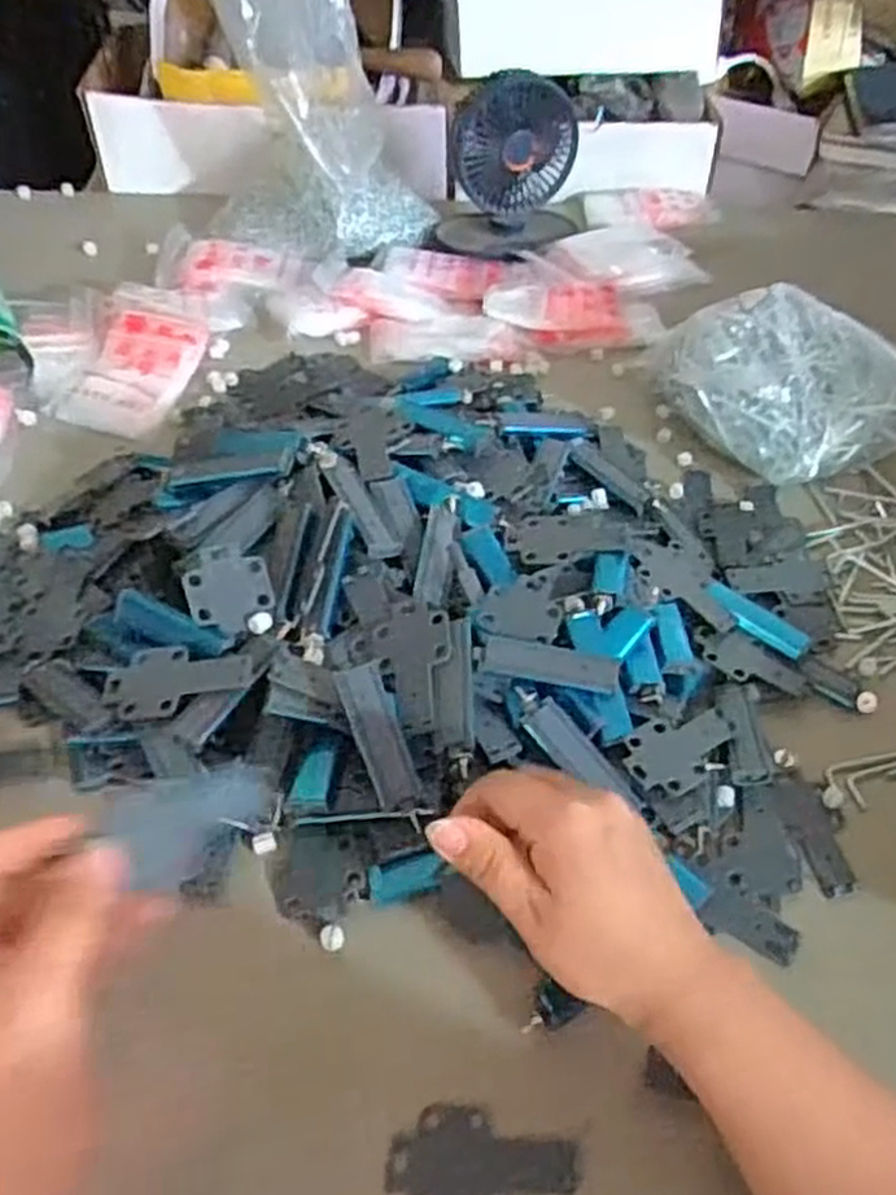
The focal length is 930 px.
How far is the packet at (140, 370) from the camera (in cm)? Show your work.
Endpoints: (174, 291), (100, 433)
Real size ≈ 12.7 cm
Size in the image = √((174 - 100)² + (433 - 291)²) = 160 px
Depth = focal length × real size / size in the image = 930 × 12.7 / 160 = 73.8 cm
